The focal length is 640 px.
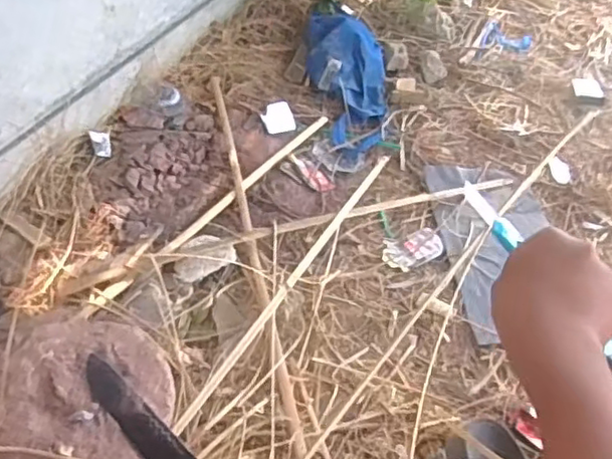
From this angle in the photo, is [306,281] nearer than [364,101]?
Yes

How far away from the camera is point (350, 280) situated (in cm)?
103.3

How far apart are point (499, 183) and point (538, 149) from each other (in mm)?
137

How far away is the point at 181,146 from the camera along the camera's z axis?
1194 mm

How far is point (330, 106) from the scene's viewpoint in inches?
51.49

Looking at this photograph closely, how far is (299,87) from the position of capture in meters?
1.354

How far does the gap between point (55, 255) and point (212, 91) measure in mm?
483

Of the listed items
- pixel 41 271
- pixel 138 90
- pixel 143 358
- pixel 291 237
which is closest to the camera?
pixel 143 358

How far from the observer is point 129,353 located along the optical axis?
0.798 metres

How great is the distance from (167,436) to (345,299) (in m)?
0.360

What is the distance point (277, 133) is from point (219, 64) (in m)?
0.228

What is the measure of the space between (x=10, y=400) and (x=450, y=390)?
0.562 m

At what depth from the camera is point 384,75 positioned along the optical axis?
53.94 inches

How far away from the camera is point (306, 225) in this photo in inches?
42.98

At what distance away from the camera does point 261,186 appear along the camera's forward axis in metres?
1.150

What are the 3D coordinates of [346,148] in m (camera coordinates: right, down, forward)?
(0.079, -0.159, 1.237)

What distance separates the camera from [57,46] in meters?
0.987

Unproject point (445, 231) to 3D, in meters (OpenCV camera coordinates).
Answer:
(0.245, 0.003, 1.117)

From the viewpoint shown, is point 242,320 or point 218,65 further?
point 218,65

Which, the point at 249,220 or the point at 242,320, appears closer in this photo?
the point at 242,320

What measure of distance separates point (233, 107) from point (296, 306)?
18.43 inches

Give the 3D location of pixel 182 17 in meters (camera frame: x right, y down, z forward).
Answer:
(-0.249, -0.428, 1.274)

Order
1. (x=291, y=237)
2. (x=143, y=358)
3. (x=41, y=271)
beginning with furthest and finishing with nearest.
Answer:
(x=291, y=237) → (x=41, y=271) → (x=143, y=358)
